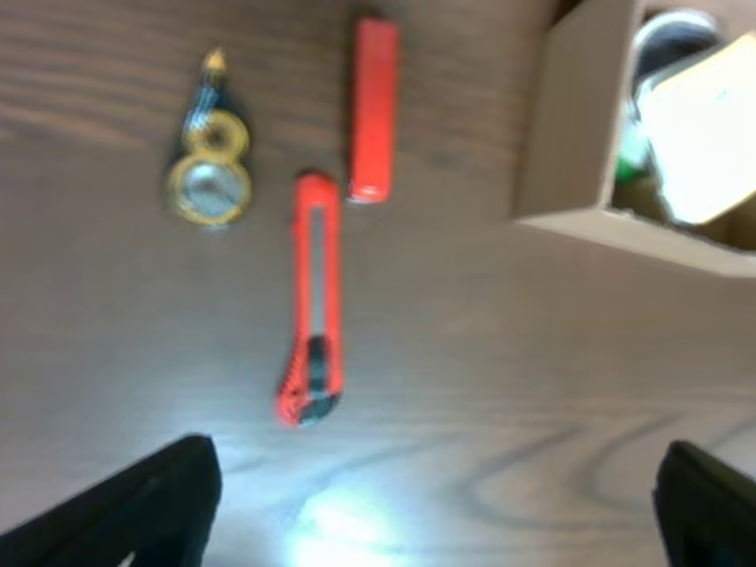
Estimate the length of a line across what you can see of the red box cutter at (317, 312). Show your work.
Actual size ≈ 14.6 cm
Opposite edges: (307, 424), (329, 179)
Size in pixels = √((329 − 307)² + (424 − 179)²) = 246 px
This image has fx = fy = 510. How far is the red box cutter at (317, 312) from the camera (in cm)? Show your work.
Distance from the camera = focal length × actual size ÷ size in pixels = 510 × 14.6 ÷ 246 = 30.3 cm
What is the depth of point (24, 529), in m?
0.061
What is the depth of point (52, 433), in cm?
27.3
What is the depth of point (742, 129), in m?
0.277
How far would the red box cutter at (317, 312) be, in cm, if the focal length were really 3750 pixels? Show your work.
Distance from the camera = focal length × actual size ÷ size in pixels = 3750 × 14.6 ÷ 246 = 222.6 cm
